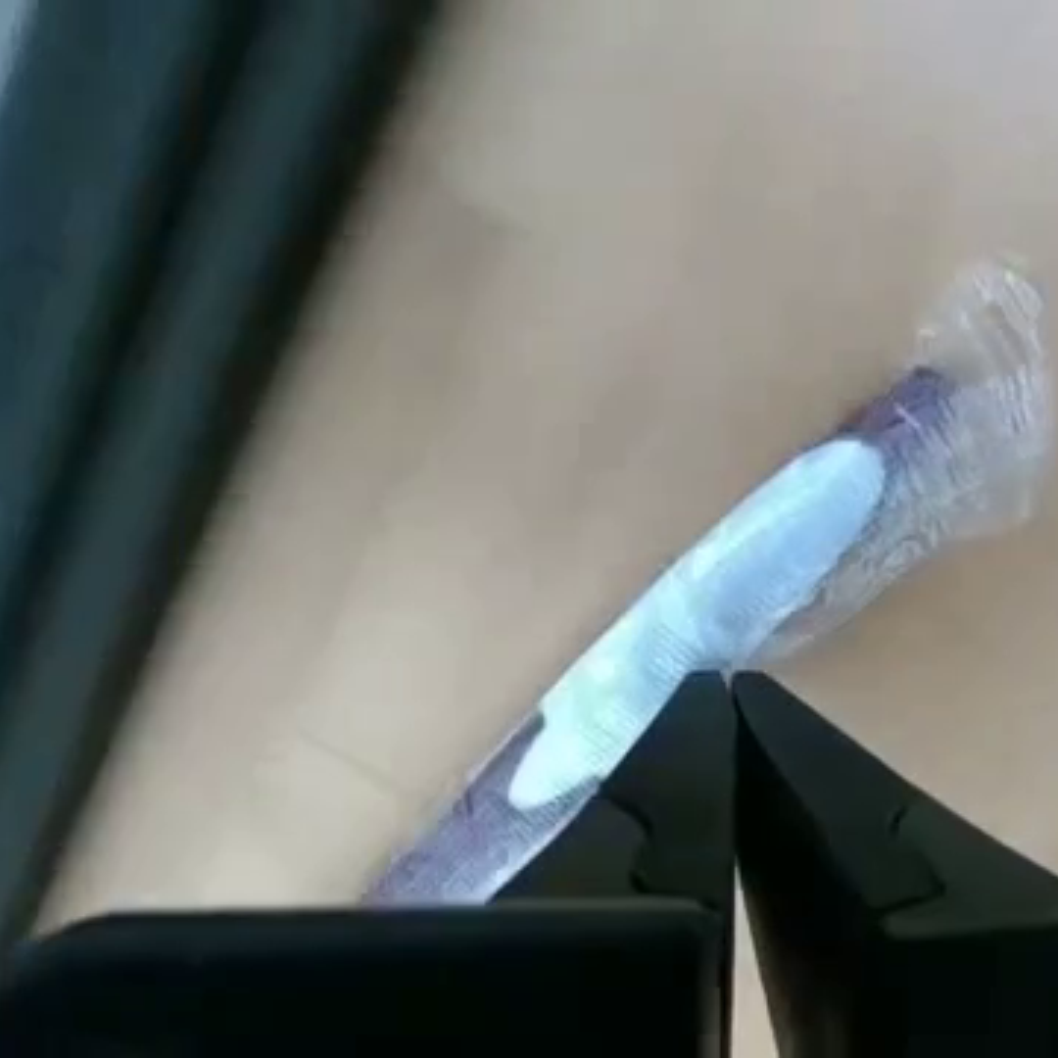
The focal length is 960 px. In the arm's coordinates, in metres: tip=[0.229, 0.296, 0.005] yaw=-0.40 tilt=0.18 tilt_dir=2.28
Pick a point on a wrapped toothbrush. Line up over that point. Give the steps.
Wrapped toothbrush: at (747, 574)
Where the gripper would land: (728, 667)
Gap right in the image ≈ 0.002 m
Gap up in the image ≈ 0.013 m
Image right, in the arm's axes = (cos(yaw), sin(yaw)) = (cos(-0.40), sin(-0.40)) = (0.921, -0.389)
Image up, in the arm's axes = (-sin(yaw), cos(yaw)) = (0.389, 0.921)
Move = gap right * image right + gap up * image up = 0.002 * (0.921, -0.389) + 0.013 * (0.389, 0.921) = (0.007, 0.011) m
New position = tip + move = (0.229, 0.296) + (0.007, 0.011) = (0.236, 0.307) m
Distance to move = sqrt(0.007^2 + 0.011^2) = 0.013 m
Already lined up (within 0.02 m)? 0.013 < 0.02, so yes
